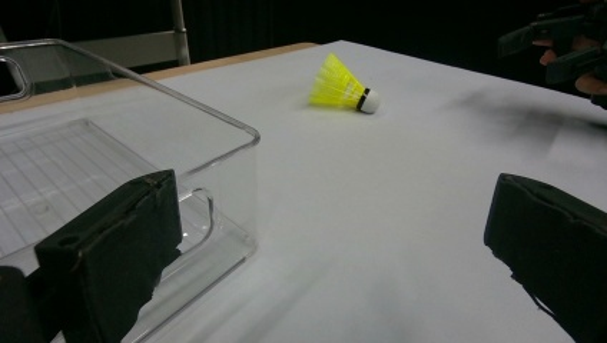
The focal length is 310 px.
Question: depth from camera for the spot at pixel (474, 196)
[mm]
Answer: 255 mm

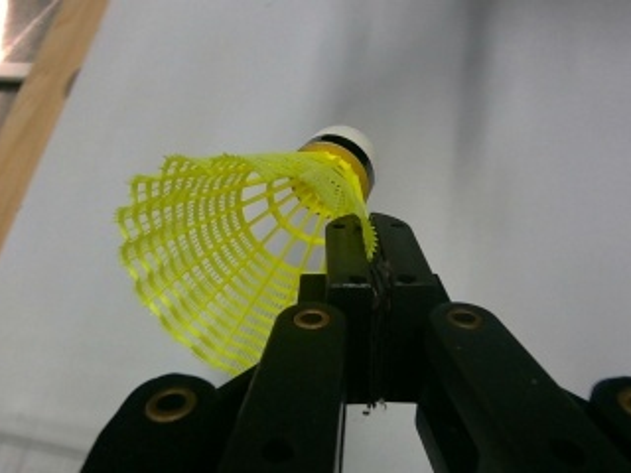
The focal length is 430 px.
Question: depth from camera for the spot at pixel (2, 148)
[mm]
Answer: 442 mm

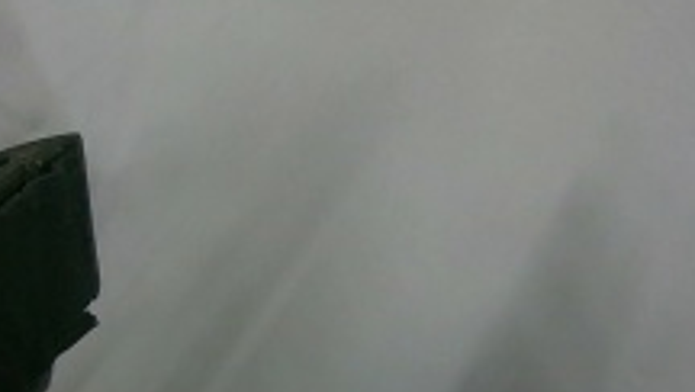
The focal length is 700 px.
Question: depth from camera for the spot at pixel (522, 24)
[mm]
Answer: 171 mm

